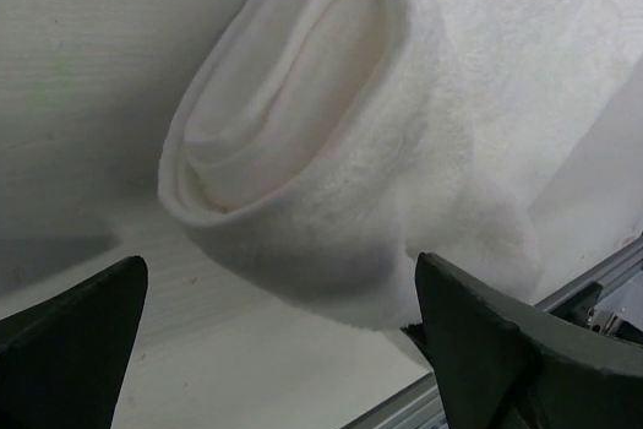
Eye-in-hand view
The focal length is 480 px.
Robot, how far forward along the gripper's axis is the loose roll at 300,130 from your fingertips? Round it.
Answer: About 2 centimetres along the axis.
